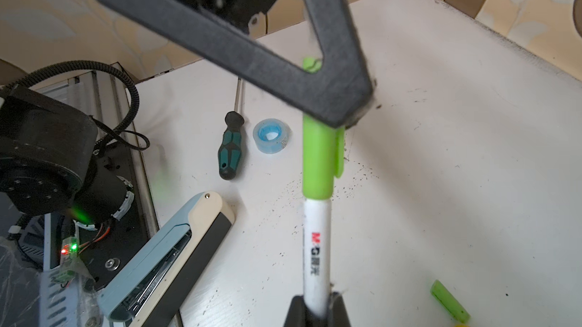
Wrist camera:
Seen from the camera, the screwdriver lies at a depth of 33cm.
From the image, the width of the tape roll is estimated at 5cm.
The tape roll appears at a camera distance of 38cm.
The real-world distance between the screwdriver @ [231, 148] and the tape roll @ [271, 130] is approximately 7cm.
